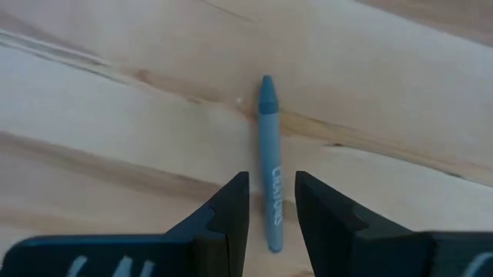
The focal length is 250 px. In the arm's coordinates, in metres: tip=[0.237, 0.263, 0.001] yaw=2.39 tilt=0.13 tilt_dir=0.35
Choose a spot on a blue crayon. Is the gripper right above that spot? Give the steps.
Blue crayon: at (269, 161)
Spot straight below the gripper: (275, 179)
Error right in the picture: about -0.003 m
Error up in the picture: about 0.009 m
Picture right, in the arm's axes = (cos(yaw), sin(yaw)) = (cos(2.39), sin(2.39)) = (-0.731, 0.683)
Picture up, in the arm's axes = (-sin(yaw), cos(yaw)) = (-0.683, -0.731)
Move = error right * picture right + error up * picture up = -0.003 * (-0.731, 0.683) + 0.009 * (-0.683, -0.731) = (-0.004, -0.009) m
Goal = tip + move = (0.237, 0.263) + (-0.004, -0.009) = (0.233, 0.254) m
Length of the move = sqrt((-0.004)^2 + (-0.009)^2) = 0.010 m
Lined up (within 0.02 m)? 0.010 < 0.02, so yes
